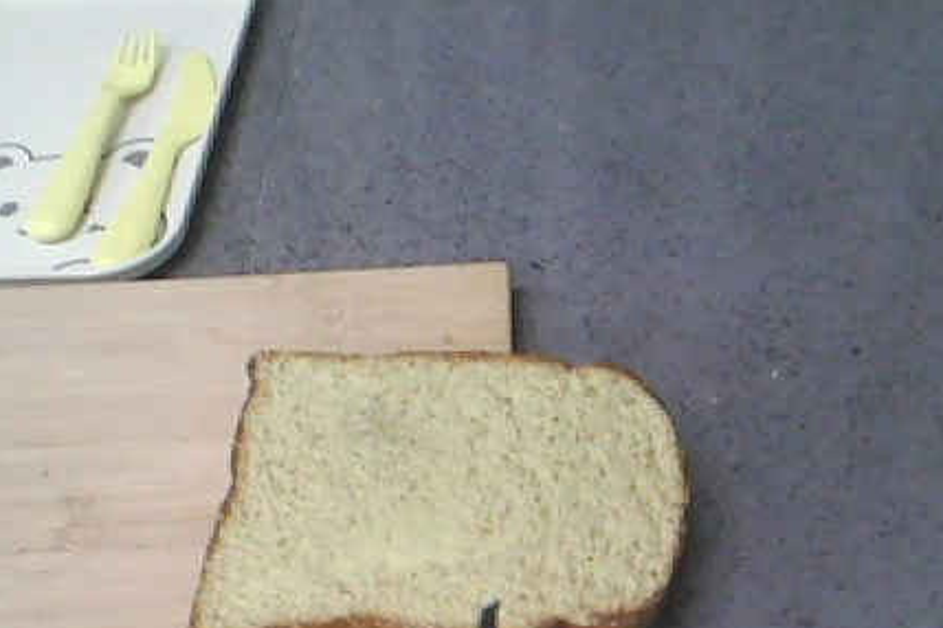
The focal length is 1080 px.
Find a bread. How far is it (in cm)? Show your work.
Pixel: (412, 490)
Edge pixels: (220, 512), (684, 512)
Apparent size = 684 - 220 = 464 px
Real size: about 13.8 cm
Distance = focal length * real size / apparent size = 1080 * 13.8 / 464 = 32.1 cm
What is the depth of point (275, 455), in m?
0.340
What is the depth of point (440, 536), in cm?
31.5
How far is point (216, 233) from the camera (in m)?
0.465
